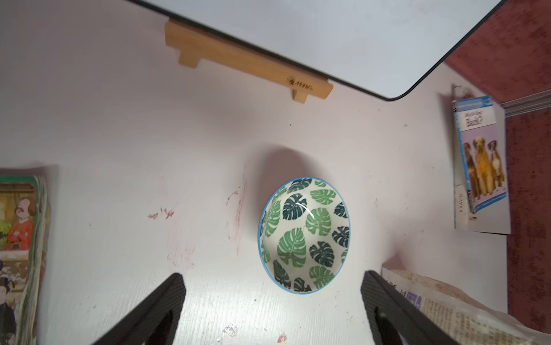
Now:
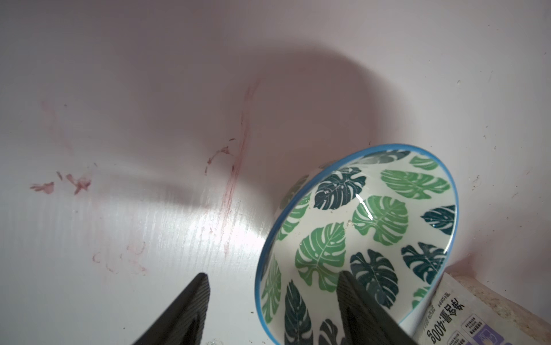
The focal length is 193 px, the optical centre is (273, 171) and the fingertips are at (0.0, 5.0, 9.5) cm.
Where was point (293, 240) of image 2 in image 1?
[274, 239]
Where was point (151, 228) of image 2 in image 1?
[199, 237]
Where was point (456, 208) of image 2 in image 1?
[344, 204]
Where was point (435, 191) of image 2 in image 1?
[332, 197]
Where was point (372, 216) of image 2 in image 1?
[315, 222]
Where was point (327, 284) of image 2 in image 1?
[298, 264]
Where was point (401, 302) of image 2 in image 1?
[336, 262]
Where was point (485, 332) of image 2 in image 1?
[408, 296]
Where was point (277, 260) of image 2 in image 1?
[267, 251]
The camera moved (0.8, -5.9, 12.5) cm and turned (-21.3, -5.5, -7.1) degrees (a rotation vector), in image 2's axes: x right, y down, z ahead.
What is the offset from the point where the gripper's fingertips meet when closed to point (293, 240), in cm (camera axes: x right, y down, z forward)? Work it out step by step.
In image 1: (274, 239)
Lens distortion: small
Corrected for the turn = (274, 239) rotated by (21.3, 5.5, 7.1) degrees = (289, 166)
Disparity in y = 166 - 240 = -74 px
Pixels from centre = 166 - 171 = -5 px
Depth = (focal length · move down - pixels from centre · move ahead) / disparity = (193 · (-5.9) - (-5) · 12.5) / (-74) = (-1138.7 - (-62.5)) / (-74) = -1076.2 / (-74) = 14.5 cm
Right of the camera ≈ 1.5 cm
Down from the camera ≈ 4.9 cm
Offset = (right, down, depth) - fingertips = (1.5, 4.9, 14.5) - (0.0, 5.0, 9.5) = (1.5, -0.1, 5.0) cm
Between the fingers? no
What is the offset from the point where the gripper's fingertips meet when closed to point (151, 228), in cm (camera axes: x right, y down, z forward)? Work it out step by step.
In image 1: (199, 237)
Lens distortion: small
Corrected for the turn = (199, 237) rotated by (21.3, 5.5, 7.1) degrees = (220, 154)
Disparity in y = 154 - 228 = -74 px
Pixels from centre = 154 - 171 = -17 px
Depth = (focal length · move down - pixels from centre · move ahead) / disparity = (193 · (-5.9) - (-17) · 12.5) / (-74) = (-1138.7 - (-212.5)) / (-74) = -926.2 / (-74) = 12.5 cm
Right of the camera ≈ -7.8 cm
Down from the camera ≈ 3.5 cm
Offset = (right, down, depth) - fingertips = (-7.8, 3.5, 12.5) - (0.0, 5.0, 9.5) = (-7.8, -1.5, 3.0) cm
Between the fingers? no
